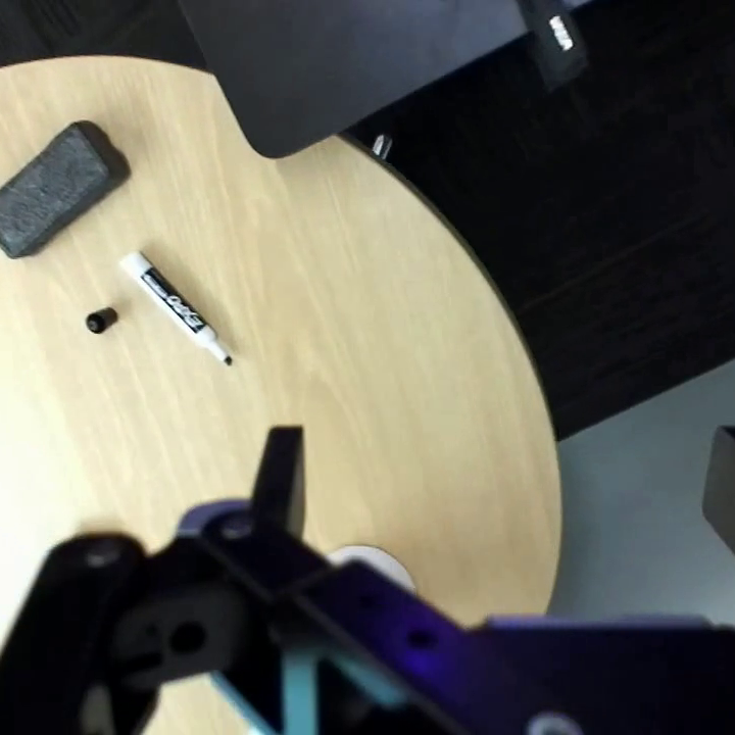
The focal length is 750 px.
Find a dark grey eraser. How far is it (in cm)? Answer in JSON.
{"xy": [53, 190], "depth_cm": 58.8}
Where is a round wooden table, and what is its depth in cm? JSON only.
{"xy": [378, 307], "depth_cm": 59.2}
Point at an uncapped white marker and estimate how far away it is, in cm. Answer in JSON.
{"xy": [177, 307], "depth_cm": 61.2}
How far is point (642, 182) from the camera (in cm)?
117.3
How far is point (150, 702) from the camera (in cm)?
11.2
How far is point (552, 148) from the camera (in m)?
1.184
